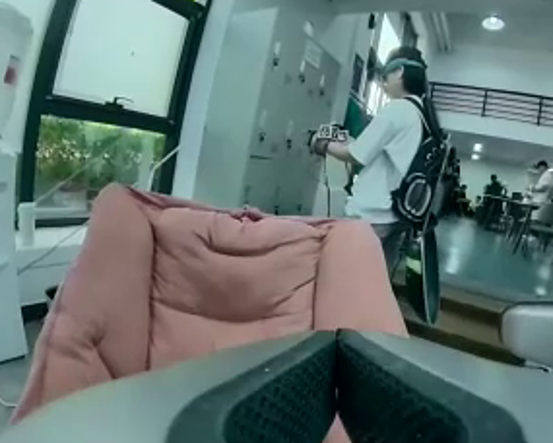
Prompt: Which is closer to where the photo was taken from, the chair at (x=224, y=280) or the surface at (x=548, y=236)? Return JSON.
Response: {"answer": "chair at (x=224, y=280)"}

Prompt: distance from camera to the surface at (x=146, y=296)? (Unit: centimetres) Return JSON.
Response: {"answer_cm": 57.8}

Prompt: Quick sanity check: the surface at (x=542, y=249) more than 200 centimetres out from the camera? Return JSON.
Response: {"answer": true}

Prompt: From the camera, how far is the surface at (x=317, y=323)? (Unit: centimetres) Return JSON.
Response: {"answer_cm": 63.1}

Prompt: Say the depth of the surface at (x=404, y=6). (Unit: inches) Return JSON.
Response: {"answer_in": 83.9}

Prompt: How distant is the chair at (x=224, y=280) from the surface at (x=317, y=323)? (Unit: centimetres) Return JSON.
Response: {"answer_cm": 21.9}

